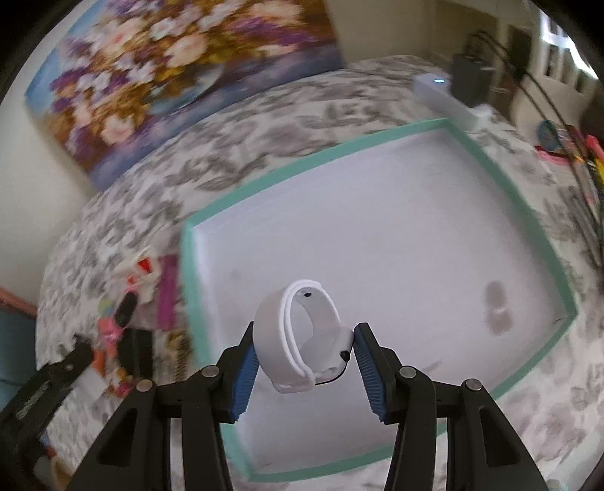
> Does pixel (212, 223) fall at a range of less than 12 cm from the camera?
No.
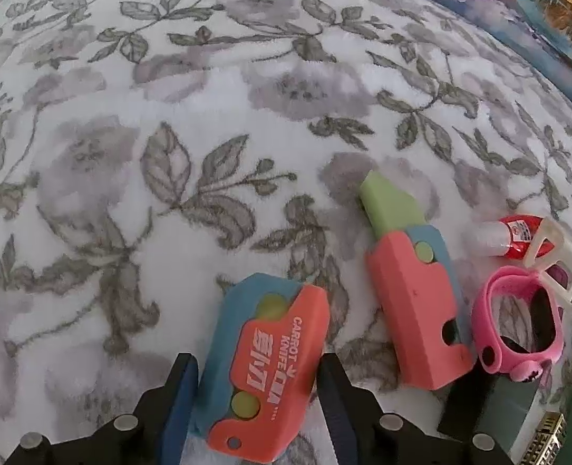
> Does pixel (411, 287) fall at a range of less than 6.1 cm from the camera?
No.
